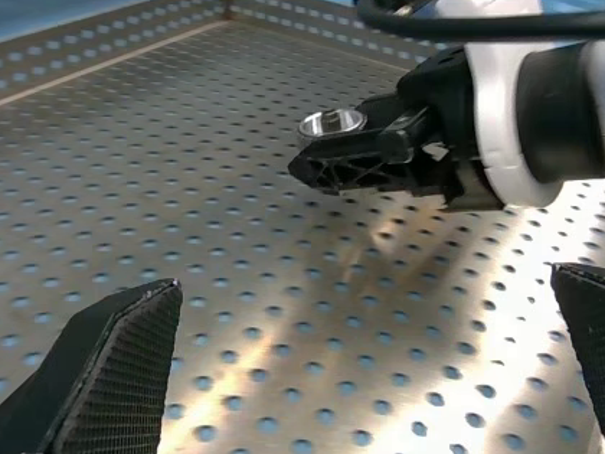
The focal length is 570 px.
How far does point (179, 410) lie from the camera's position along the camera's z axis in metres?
0.210

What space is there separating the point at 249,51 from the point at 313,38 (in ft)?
0.203

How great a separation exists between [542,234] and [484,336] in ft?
0.284

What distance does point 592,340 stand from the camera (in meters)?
0.092

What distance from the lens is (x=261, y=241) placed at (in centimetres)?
28.9

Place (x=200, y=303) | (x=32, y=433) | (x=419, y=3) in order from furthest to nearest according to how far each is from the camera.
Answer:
(x=200, y=303) → (x=419, y=3) → (x=32, y=433)

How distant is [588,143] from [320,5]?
0.356m

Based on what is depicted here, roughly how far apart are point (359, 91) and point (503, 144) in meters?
0.246

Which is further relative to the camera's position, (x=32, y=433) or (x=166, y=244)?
(x=166, y=244)

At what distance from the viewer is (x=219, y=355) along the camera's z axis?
23.1cm

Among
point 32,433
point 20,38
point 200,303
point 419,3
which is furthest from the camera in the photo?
point 20,38

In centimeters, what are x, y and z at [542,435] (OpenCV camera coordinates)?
(8.8, 7.6, 21.0)

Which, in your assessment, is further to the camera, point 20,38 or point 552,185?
point 20,38

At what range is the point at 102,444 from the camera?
7.1 cm

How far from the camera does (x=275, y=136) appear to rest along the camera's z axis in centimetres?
37.7

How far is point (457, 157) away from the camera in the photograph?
8.93 inches

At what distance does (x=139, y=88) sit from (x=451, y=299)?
0.280 meters

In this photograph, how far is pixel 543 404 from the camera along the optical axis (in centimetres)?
22.0

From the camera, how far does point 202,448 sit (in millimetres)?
198

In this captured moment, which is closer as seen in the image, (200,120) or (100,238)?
(100,238)

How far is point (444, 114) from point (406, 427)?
0.386 ft

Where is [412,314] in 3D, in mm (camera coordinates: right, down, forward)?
(49, 38, 253)

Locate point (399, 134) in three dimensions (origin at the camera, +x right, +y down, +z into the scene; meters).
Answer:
(0.037, -0.035, 0.215)
